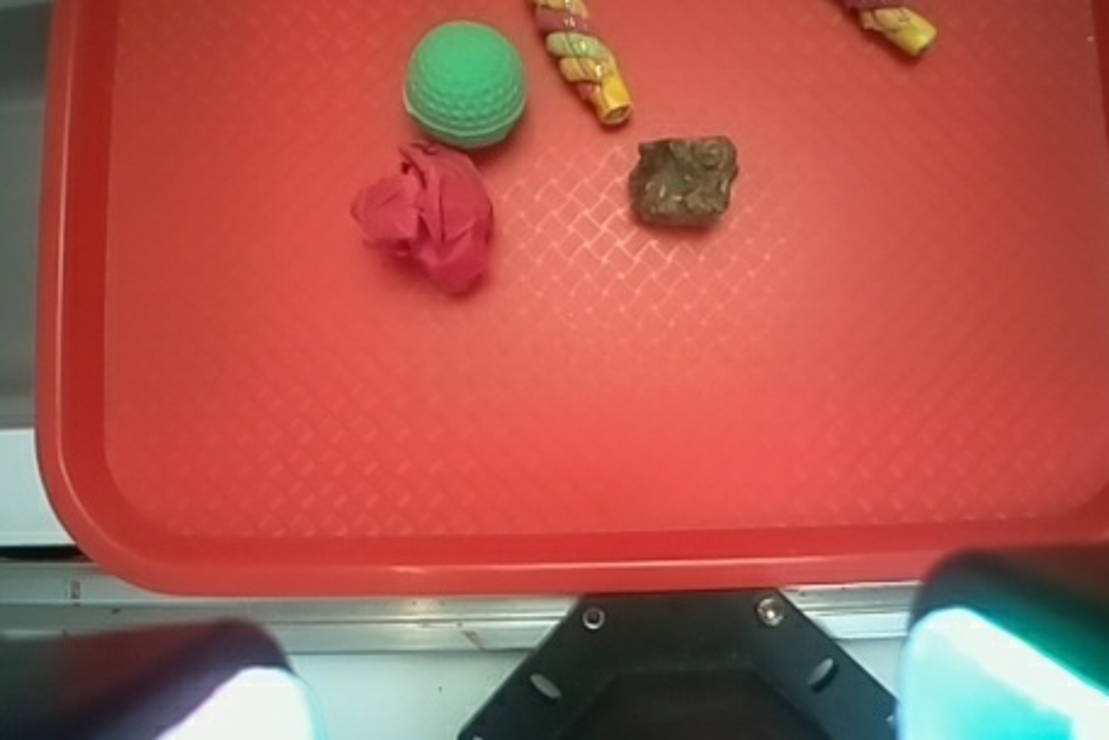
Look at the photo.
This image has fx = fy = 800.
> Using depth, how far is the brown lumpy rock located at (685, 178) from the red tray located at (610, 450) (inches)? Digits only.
4
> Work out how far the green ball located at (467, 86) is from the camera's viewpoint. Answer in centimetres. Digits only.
25
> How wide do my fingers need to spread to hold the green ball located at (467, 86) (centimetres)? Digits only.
4
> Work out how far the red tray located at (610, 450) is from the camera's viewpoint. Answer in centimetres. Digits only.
28
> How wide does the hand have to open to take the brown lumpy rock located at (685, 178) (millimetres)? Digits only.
35
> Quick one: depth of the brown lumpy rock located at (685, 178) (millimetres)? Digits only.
261
